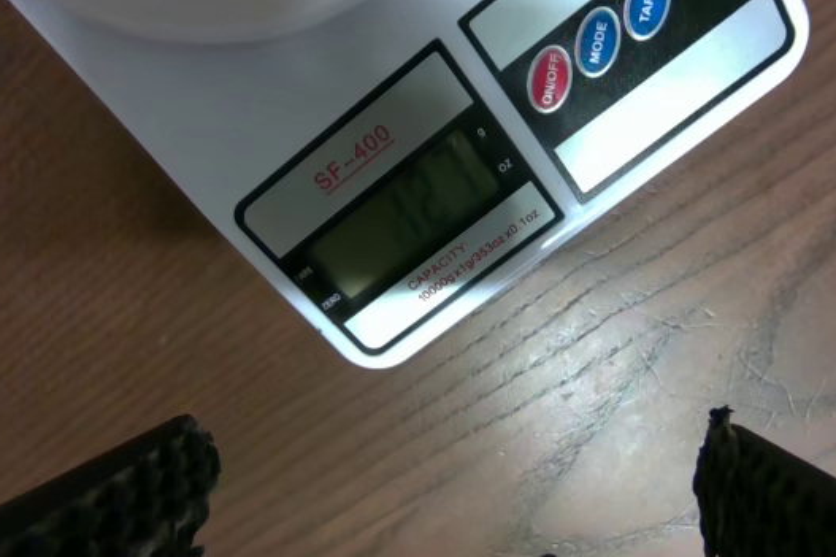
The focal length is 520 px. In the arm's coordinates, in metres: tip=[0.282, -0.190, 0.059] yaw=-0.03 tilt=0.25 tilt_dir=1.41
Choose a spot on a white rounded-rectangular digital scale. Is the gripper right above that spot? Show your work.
White rounded-rectangular digital scale: at (402, 145)
Going straight down, the gripper lands at: (449, 331)
Offset right in the picture ≈ -0.013 m
Offset up in the picture ≈ 0.057 m
Picture right, in the arm's axes = (cos(yaw), sin(yaw)) = (cos(-0.03), sin(-0.03)) = (1.000, -0.030)
Picture up, in the arm's axes = (-sin(yaw), cos(yaw)) = (0.030, 1.000)
Move = offset right × picture right + offset up × picture up = -0.013 × (1.000, -0.030) + 0.057 × (0.030, 1.000) = (-0.011, 0.057) m
Target = tip + move = (0.282, -0.190) + (-0.011, 0.057) = (0.271, -0.133) m
Length of the move = √((-0.011)² + 0.057²) = 0.058 m
Lined up (within 0.02 m)? 0.058 ≥ 0.02, so no
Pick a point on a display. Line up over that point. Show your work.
Display: at (416, 210)
Going straight down, the gripper lands at: (449, 331)
Offset right in the picture ≈ -0.009 m
Offset up in the picture ≈ 0.040 m
Picture right, in the arm's axes = (cos(yaw), sin(yaw)) = (cos(-0.03), sin(-0.03)) = (1.000, -0.030)
Picture up, in the arm's axes = (-sin(yaw), cos(yaw)) = (0.030, 1.000)
Move = offset right × picture right + offset up × picture up = -0.009 × (1.000, -0.030) + 0.040 × (0.030, 1.000) = (-0.008, 0.040) m
Target = tip + move = (0.282, -0.190) + (-0.008, 0.040) = (0.274, -0.150) m
Length of the move = √((-0.008)² + 0.040²) = 0.041 m
Already lined up (within 0.02 m)? 0.041 ≥ 0.02, so no
